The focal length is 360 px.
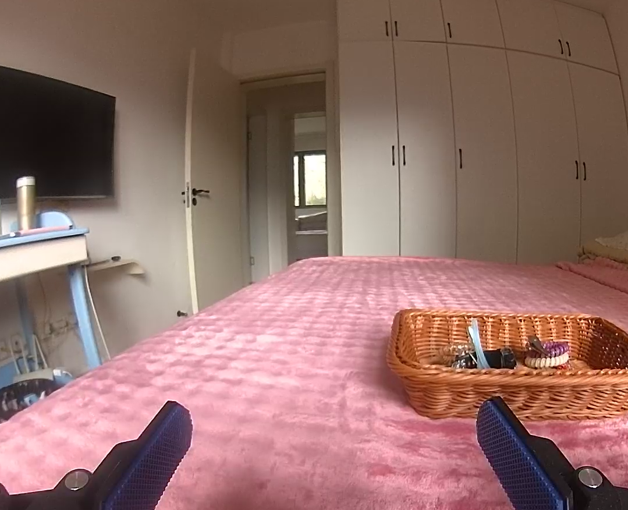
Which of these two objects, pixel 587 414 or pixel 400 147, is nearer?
pixel 587 414

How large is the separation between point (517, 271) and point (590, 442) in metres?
1.041

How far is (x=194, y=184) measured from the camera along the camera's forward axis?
2286mm

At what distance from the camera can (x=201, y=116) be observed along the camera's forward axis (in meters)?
2.337

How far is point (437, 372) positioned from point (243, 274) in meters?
2.975

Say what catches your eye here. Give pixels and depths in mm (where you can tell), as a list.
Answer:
- wall television [27, 134]
- brown wicker basket [521, 393]: 249 mm
- pink bedspread [312, 385]: 359 mm
- pale blue clip [476, 339]: 330 mm
- open door [215, 151]: 2572 mm

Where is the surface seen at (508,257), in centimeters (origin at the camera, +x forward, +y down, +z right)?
(201.6, -1.4, 121.6)

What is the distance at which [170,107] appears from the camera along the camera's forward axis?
81.97 inches

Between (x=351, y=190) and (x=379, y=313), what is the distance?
165.1cm

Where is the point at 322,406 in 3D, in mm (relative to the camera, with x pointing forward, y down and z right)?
(314, 141, 7)

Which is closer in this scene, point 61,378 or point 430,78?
point 61,378

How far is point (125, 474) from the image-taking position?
0.212 feet

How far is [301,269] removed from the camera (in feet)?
3.916

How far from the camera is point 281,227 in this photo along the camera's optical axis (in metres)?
4.133

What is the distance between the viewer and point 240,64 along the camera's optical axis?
2.779m

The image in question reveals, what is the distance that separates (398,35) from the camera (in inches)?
79.92

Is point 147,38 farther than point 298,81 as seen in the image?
No

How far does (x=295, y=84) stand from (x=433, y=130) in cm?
183.6
